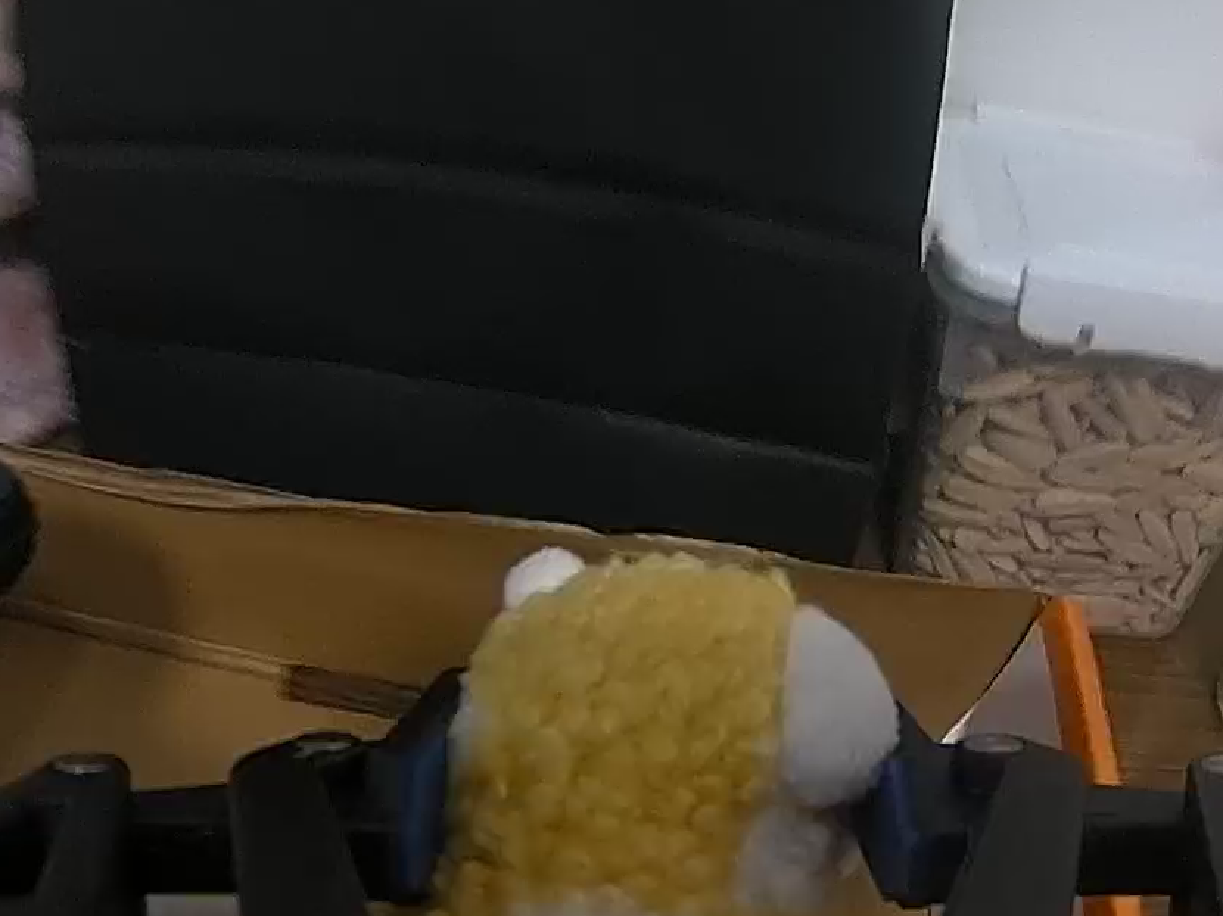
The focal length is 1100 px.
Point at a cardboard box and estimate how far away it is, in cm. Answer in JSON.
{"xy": [179, 623], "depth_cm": 28.6}
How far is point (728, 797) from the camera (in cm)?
10.8
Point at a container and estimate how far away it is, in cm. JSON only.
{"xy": [1136, 298], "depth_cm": 23.8}
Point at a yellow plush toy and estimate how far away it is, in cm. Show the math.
Pixel: (660, 731)
Edges: (453, 750), (832, 871)
Size in pixels = √((832 - 453)² + (871 - 750)²) = 398 px
Real size ≈ 4.2 cm
Distance = focal length · real size / size in pixels = 1100 · 4.2 / 398 = 11.6 cm
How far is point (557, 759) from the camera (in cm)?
10.9
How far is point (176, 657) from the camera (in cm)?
28.7
